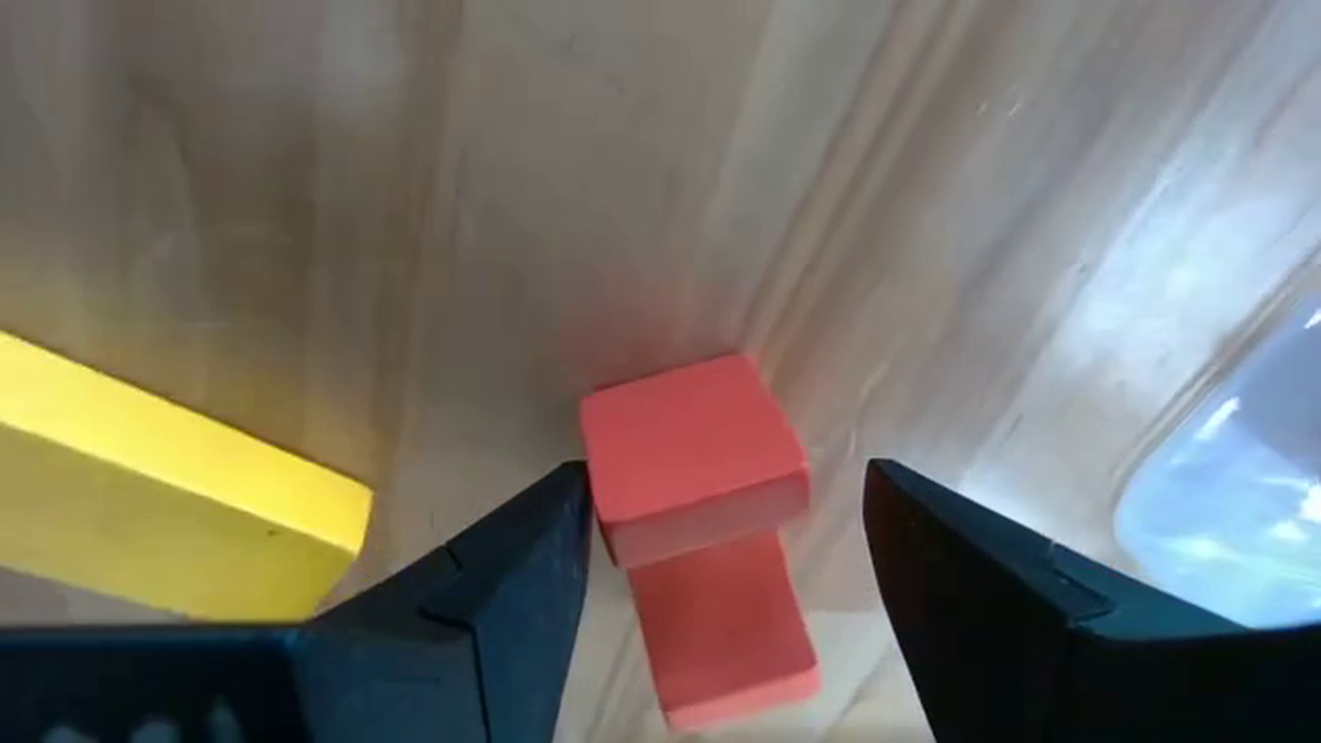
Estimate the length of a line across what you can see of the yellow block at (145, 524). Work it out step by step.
True size ≈ 2.9 cm
Endpoints: (116, 595), (192, 412)
Size in pixels = √((192 − 116)² + (595 − 412)²) = 198 px
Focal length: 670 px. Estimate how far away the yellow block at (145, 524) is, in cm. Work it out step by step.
Depth = focal length × true size ÷ size in pixels = 670 × 2.9 ÷ 198 = 9.8 cm
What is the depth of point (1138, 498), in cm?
17.0
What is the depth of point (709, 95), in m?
0.09
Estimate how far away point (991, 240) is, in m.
0.12
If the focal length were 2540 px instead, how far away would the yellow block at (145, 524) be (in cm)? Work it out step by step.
Depth = focal length × true size ÷ size in pixels = 2540 × 2.9 ÷ 198 = 37.2 cm
